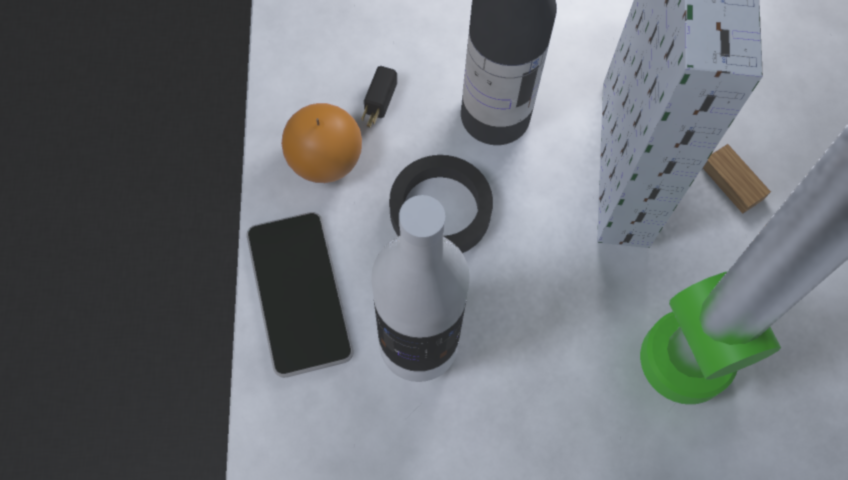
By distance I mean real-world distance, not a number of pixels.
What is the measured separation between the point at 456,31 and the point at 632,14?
22.8cm

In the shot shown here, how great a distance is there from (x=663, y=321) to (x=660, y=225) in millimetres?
91

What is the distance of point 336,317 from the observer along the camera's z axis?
85.7 cm

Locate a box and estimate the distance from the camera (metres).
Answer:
[670,106], 0.654 metres

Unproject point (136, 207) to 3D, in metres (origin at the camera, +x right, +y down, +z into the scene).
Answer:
(-0.605, -0.068, 1.867)

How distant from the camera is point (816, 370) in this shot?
0.852 meters

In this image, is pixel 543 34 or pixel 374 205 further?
pixel 374 205

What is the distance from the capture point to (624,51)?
0.858 meters

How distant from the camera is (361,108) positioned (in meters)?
0.956

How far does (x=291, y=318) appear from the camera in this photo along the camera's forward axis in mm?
856

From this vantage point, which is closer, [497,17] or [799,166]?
[497,17]

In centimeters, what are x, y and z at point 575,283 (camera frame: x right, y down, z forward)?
(15.1, 4.3, 88.3)

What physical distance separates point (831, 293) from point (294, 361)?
0.533 m

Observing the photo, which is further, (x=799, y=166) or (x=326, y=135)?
(x=799, y=166)

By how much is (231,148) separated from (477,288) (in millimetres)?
1172

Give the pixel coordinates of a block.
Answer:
[735,178]

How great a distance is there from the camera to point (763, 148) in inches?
37.17

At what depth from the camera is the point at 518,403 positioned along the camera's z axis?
83.6cm

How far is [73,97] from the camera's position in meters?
1.967
